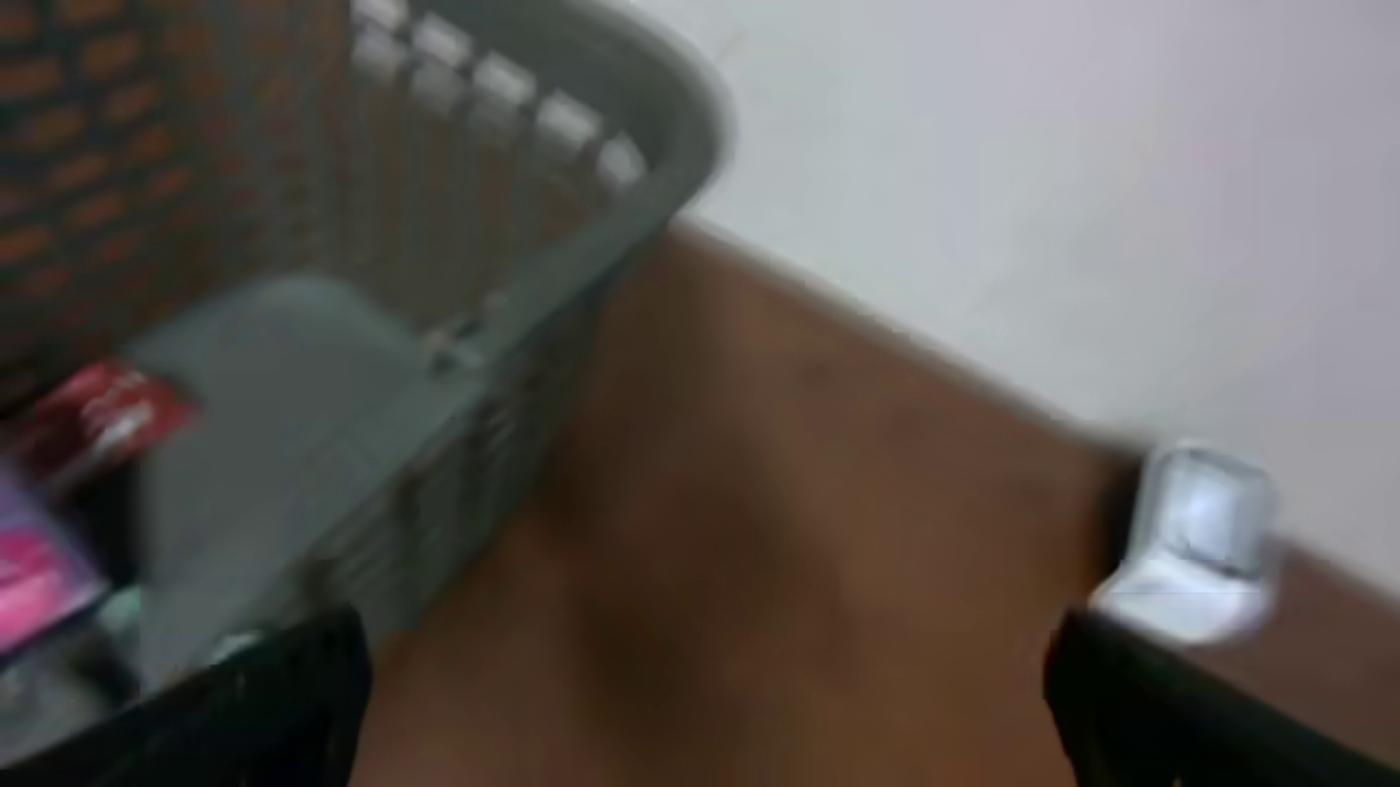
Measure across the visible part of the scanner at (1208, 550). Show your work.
True span ~ 10.1 cm
Edges: (1132, 522), (1271, 574)
Span in pixels = sqrt((1271 - 1132)**2 + (574 - 522)**2) = 148 px
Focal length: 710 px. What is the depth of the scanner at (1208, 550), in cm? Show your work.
Distance = focal length * true span / span in pixels = 710 * 10.1 / 148 = 48.5 cm
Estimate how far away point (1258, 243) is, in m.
0.475
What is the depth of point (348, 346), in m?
0.456
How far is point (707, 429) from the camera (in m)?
0.525
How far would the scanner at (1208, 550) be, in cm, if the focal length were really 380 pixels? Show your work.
Distance = focal length * true span / span in pixels = 380 * 10.1 / 148 = 25.9 cm
